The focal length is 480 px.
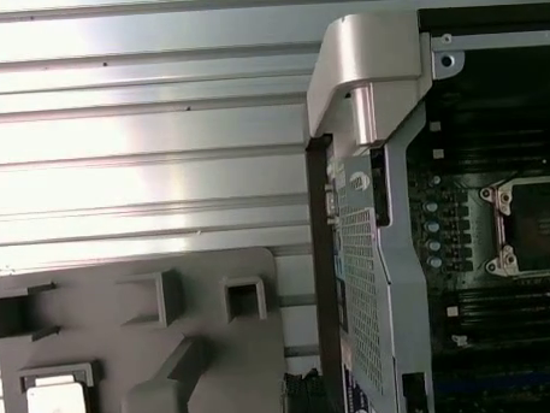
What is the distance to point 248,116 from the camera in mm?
380

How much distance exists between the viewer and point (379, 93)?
21.2 centimetres

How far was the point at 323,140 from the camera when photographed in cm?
33.0

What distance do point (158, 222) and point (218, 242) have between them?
50 mm

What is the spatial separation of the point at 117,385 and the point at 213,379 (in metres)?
0.074

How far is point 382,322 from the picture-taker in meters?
0.218

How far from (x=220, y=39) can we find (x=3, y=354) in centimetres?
29.9

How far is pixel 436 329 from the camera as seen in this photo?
35.1 centimetres

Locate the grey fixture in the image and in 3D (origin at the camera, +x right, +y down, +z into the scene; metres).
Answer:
[134,334], at (-0.108, 0.098, 0.361)

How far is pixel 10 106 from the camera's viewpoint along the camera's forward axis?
0.379 meters

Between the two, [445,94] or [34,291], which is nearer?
[445,94]

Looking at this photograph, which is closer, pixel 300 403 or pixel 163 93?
pixel 300 403

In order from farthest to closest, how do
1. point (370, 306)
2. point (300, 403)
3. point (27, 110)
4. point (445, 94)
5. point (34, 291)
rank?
1. point (27, 110)
2. point (34, 291)
3. point (445, 94)
4. point (370, 306)
5. point (300, 403)

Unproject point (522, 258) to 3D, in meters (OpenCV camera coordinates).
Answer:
(0.187, 0.039, 0.356)

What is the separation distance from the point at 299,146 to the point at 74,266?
0.656 ft

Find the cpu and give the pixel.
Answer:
(57, 407)

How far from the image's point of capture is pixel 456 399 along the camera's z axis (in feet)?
1.061

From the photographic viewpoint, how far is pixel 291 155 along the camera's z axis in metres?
0.378

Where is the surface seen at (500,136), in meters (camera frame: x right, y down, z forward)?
(0.170, -0.052, 0.361)
